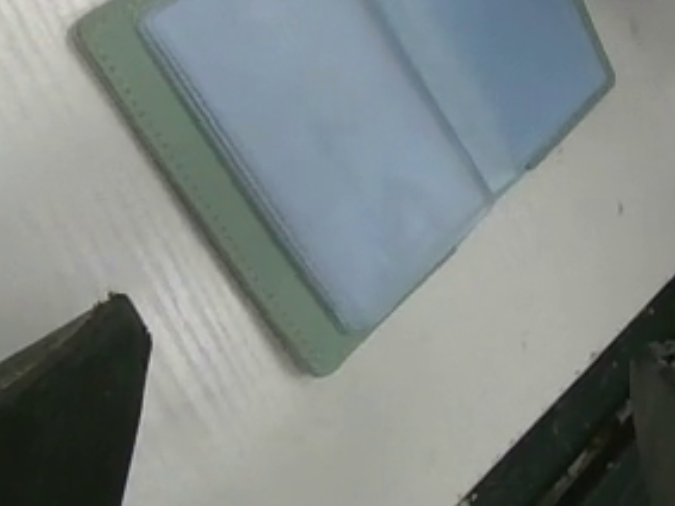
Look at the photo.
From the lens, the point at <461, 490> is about 11 inches away.
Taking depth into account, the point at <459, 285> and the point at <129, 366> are 6 inches apart.
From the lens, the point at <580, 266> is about 12 inches away.
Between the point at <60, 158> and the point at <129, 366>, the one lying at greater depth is the point at <60, 158>.
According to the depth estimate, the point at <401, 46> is 10 inches from the camera.
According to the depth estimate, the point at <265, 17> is 9 inches from the camera.
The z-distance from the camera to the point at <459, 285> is 11 inches.
